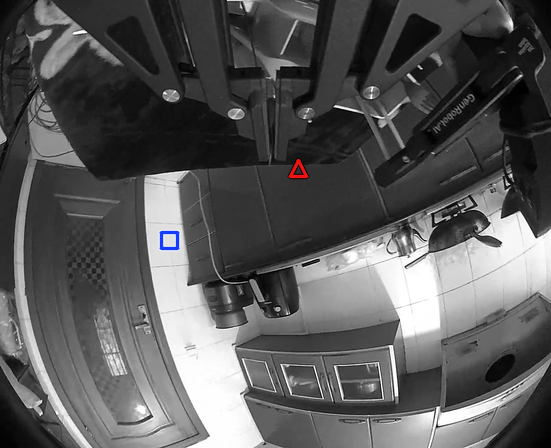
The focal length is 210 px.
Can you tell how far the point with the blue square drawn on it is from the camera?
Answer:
1.296 meters.
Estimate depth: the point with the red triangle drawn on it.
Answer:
0.845 meters.
